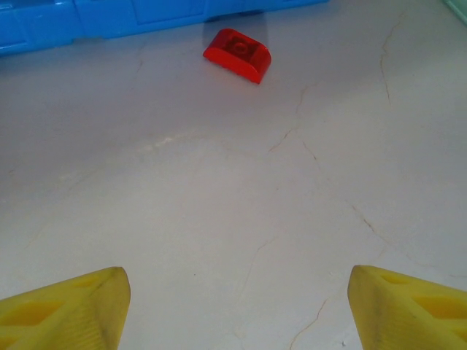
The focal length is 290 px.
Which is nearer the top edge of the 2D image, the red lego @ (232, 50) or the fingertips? The red lego @ (232, 50).
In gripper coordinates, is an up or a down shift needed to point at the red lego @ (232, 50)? Up.
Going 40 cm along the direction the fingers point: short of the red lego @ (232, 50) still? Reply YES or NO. NO.
